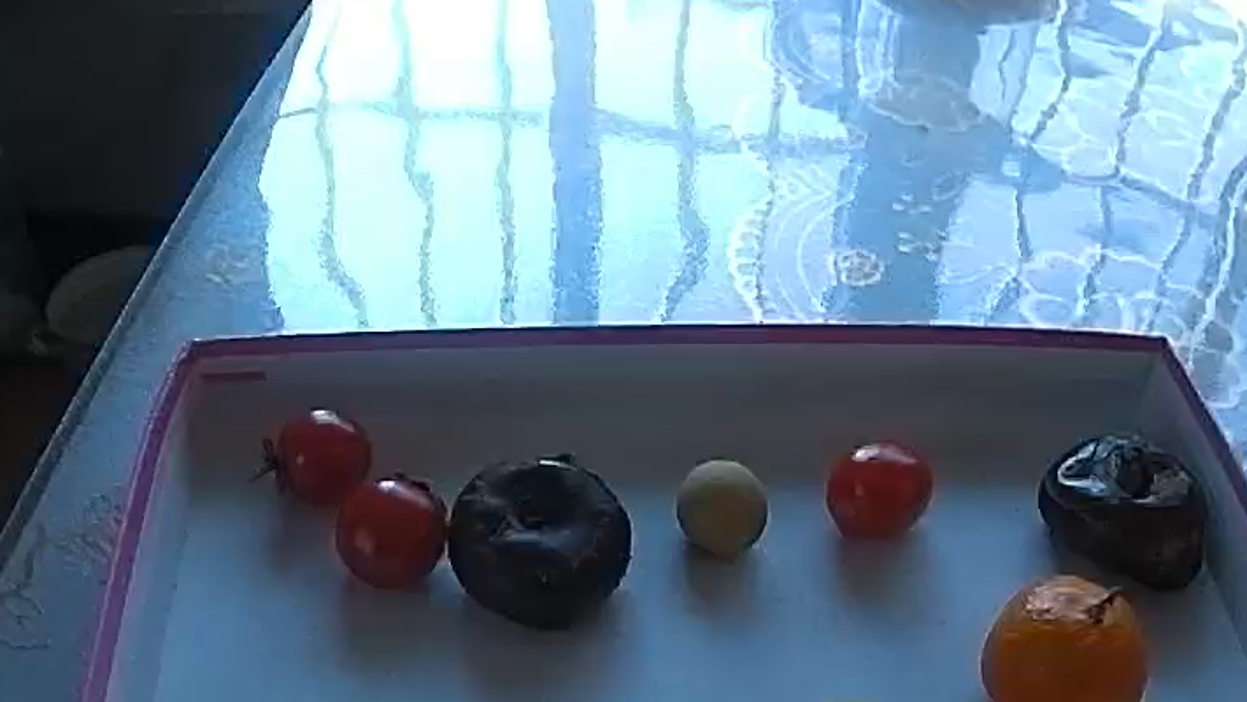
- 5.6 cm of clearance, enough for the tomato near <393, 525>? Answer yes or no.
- yes
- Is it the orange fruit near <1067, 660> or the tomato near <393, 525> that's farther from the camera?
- The farther one is the tomato.
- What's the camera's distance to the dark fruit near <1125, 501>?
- 31.8 cm.
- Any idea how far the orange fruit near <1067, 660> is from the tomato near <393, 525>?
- Close to 16.7 cm.
